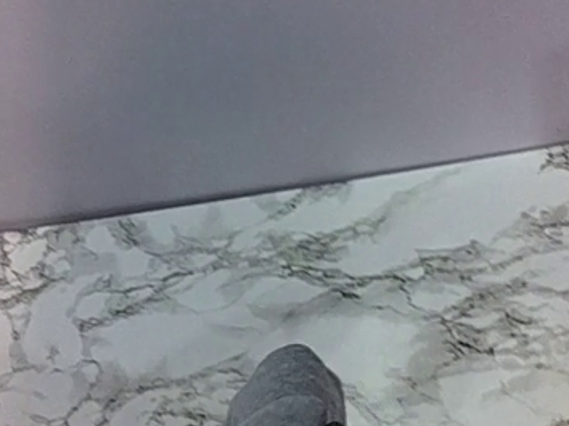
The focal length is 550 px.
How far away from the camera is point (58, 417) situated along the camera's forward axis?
440mm

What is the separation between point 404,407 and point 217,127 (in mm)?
249

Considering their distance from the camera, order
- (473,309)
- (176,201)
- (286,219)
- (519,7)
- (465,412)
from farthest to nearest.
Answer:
1. (176,201)
2. (286,219)
3. (473,309)
4. (465,412)
5. (519,7)

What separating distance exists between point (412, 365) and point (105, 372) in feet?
0.849

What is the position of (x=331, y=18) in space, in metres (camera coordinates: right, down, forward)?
(0.029, -0.120, 0.324)

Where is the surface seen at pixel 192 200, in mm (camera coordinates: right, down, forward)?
(-87, -12, 512)

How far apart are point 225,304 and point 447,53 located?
10.25 inches

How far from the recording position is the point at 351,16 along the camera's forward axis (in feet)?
1.056

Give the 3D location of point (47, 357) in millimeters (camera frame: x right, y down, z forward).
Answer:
(-224, 140, 477)

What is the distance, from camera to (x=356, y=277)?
41.9 centimetres

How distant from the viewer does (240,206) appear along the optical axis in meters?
0.492

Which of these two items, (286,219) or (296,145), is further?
(286,219)

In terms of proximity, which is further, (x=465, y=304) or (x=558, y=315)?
(x=465, y=304)

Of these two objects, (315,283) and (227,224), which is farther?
(227,224)

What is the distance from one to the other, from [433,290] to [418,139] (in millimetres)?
119

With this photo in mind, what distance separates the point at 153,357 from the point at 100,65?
238 millimetres

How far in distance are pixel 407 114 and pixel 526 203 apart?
0.387 feet

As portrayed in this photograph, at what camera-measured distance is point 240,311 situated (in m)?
0.439

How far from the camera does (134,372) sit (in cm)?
44.0

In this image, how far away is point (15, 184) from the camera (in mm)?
508

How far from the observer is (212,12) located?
32.3 cm

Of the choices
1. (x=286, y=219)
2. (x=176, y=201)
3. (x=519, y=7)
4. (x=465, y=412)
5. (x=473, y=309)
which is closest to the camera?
(x=519, y=7)

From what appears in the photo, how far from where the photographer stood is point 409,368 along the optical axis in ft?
1.210
